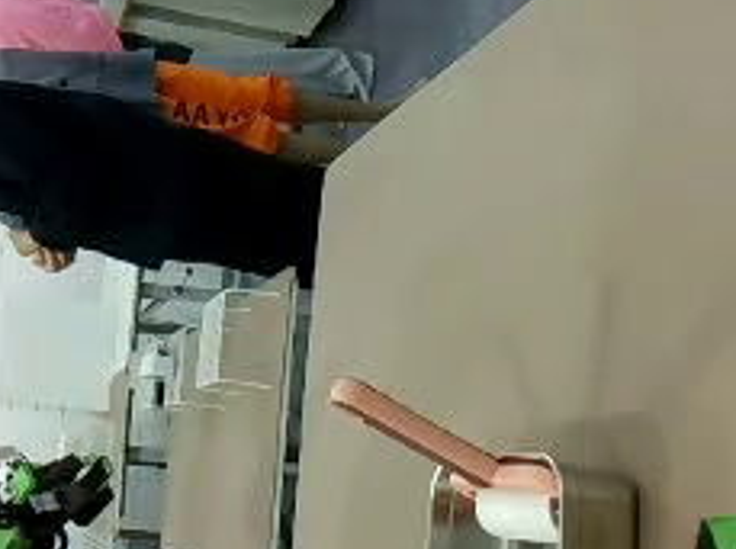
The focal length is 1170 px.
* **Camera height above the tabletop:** 37 centimetres
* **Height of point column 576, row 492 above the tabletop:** 5 centimetres
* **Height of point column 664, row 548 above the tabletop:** 0 centimetres
